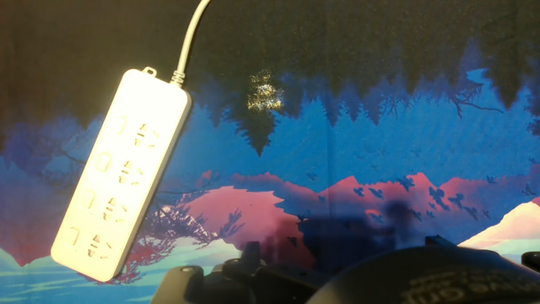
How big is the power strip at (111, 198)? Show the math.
Physical span ≈ 21.6 cm
Edge pixels: (80, 272), (161, 81)
Span in the image = √((161 − 80)² + (272 − 81)²) = 207 px
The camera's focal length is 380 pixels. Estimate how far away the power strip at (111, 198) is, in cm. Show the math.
Depth = focal length × physical span / span in the image = 380 × 21.6 / 207 = 39.7 cm
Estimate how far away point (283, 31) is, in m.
0.424
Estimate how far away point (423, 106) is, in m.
0.425
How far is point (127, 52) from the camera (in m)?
0.425
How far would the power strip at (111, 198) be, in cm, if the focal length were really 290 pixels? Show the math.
Depth = focal length × physical span / span in the image = 290 × 21.6 / 207 = 30.3 cm
